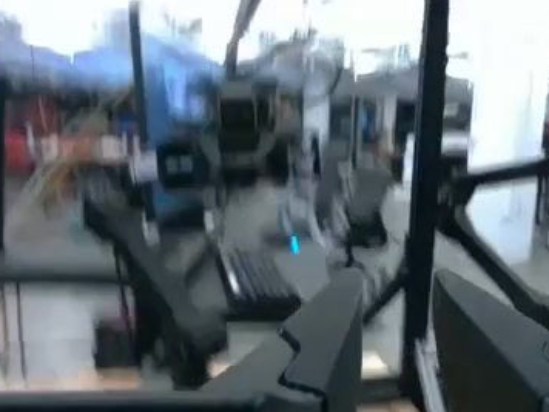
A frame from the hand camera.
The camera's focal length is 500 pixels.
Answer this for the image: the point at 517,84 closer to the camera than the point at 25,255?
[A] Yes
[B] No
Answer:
B
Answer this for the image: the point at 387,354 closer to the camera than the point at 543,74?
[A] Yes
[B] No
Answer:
A
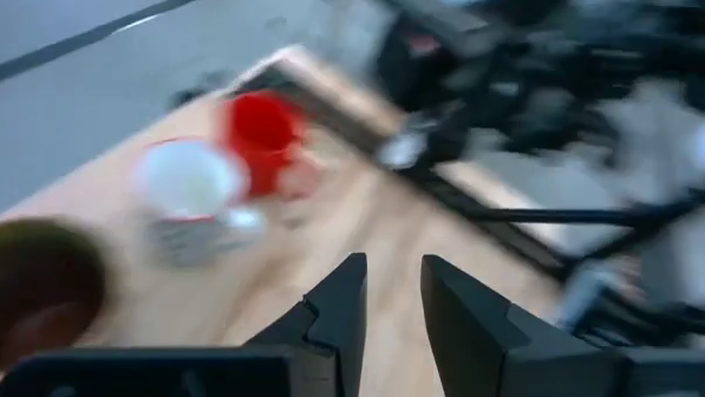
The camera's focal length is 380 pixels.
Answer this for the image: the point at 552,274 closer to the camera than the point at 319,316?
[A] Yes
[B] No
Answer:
B
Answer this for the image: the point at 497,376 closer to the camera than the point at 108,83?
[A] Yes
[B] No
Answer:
A
